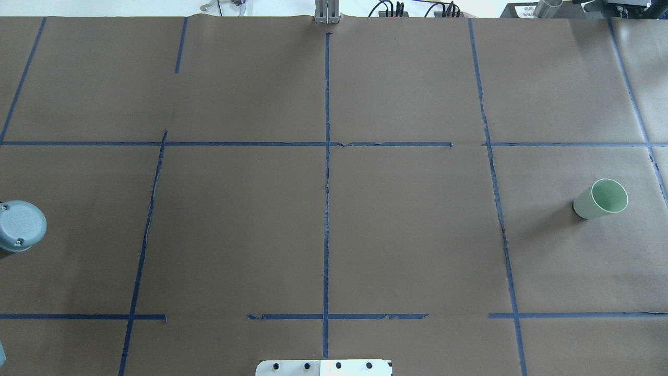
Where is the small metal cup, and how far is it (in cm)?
(545, 9), 107.5 cm
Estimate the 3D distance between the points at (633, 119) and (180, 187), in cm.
114.9
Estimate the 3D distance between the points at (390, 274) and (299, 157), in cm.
34.8
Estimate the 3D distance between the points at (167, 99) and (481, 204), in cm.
82.7
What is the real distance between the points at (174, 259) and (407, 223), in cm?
52.6
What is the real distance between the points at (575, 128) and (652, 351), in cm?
51.8
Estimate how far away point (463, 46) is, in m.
1.006
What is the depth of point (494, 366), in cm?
72.6
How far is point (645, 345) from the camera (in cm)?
74.2
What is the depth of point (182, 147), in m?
0.892
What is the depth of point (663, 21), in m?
1.042
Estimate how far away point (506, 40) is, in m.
1.016
